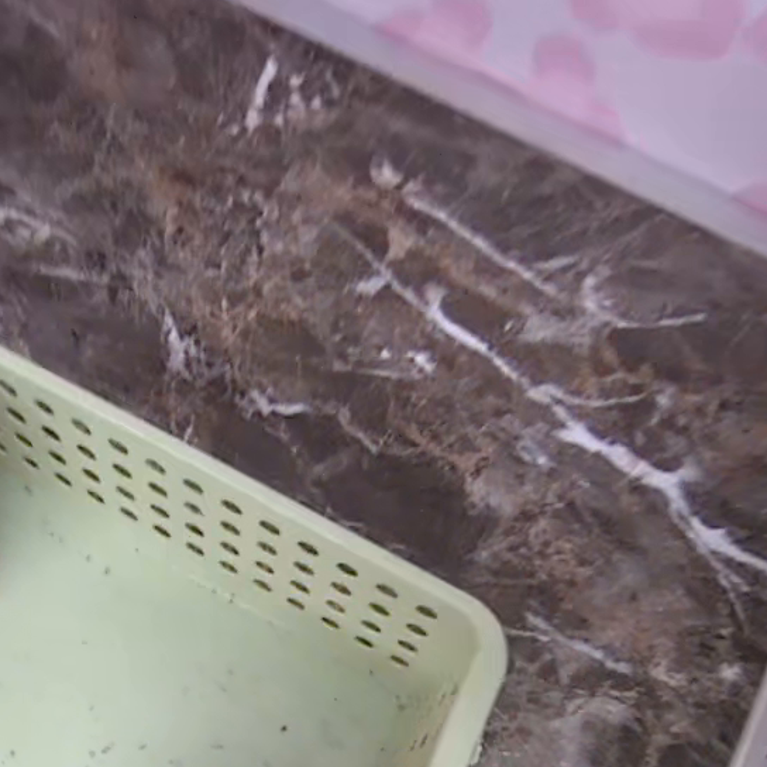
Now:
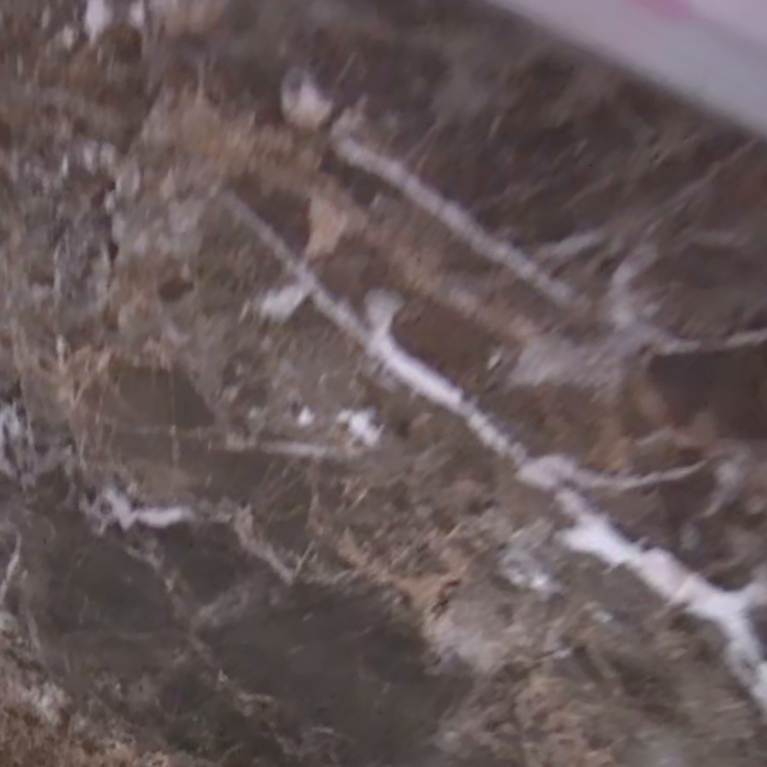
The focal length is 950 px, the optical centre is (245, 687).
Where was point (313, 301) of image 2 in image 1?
[390, 286]
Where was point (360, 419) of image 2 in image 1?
[421, 357]
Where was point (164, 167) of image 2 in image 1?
[294, 205]
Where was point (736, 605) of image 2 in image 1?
[672, 480]
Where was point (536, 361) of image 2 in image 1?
[535, 328]
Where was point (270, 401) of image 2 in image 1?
[361, 343]
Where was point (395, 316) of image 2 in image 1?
[443, 298]
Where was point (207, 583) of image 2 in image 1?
[319, 451]
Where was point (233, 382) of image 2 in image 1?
[337, 331]
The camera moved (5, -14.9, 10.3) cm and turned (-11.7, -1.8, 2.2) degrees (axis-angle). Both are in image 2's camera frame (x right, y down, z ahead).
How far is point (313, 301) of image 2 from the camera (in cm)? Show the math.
Match in image 1: (390, 286)
Lens distortion: small, but non-square pixels can throw off triangulation
Estimated depth ≈ 28.0 cm
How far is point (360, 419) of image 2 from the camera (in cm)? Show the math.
Match in image 1: (421, 357)
Lens distortion: small, but non-square pixels can throw off triangulation
Estimated depth ≈ 27.8 cm
